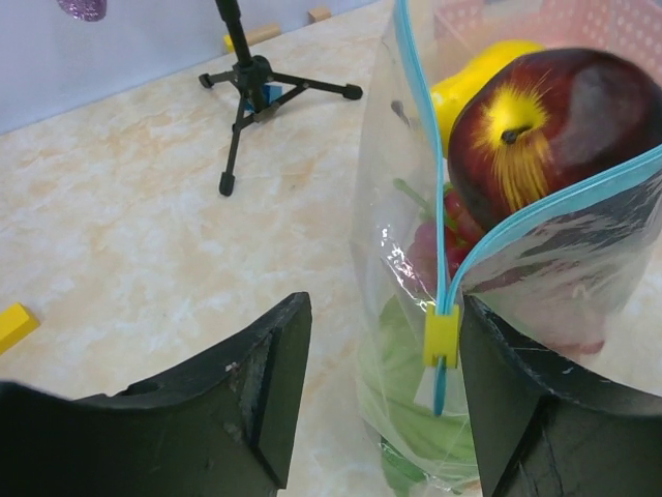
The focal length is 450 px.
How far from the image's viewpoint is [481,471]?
0.108 m

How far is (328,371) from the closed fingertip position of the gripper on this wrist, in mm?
202

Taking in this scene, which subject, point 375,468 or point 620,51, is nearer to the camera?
point 375,468

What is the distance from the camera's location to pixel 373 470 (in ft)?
0.963

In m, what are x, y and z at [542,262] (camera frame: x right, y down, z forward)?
(0.069, 0.005, 0.139)

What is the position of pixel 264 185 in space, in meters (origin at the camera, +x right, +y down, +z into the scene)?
(-0.065, -0.062, 0.457)

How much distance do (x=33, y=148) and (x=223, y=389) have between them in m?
0.571

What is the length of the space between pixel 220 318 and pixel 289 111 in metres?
0.261

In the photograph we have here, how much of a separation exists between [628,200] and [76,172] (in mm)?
524

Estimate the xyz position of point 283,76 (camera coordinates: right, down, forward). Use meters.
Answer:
(-0.048, -0.180, 0.474)

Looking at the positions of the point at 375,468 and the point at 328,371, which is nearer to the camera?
the point at 375,468

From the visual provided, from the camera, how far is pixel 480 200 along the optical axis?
0.151 metres

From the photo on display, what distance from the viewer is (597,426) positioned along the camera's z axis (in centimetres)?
4.8

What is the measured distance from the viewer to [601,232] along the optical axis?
0.133 m

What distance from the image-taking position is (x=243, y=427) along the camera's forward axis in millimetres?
85

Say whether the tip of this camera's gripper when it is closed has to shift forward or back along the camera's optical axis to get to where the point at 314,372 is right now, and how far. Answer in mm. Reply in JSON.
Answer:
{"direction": "forward", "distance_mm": 190}

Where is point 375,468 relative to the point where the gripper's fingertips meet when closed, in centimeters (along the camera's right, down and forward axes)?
(1.3, 12.7, 14.5)

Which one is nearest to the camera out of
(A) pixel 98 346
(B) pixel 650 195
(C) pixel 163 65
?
(B) pixel 650 195

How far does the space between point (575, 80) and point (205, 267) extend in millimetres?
341

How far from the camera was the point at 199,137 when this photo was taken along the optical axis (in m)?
0.512

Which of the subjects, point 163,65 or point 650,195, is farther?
point 163,65

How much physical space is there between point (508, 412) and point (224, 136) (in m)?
0.476

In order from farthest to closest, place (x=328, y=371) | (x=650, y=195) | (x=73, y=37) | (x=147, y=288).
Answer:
(x=73, y=37), (x=147, y=288), (x=328, y=371), (x=650, y=195)

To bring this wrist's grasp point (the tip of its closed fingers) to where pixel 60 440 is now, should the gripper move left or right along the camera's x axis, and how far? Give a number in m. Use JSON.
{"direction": "left", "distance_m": 0.042}

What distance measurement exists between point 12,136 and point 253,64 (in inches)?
12.18

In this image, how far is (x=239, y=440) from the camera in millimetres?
82

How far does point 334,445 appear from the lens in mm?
307
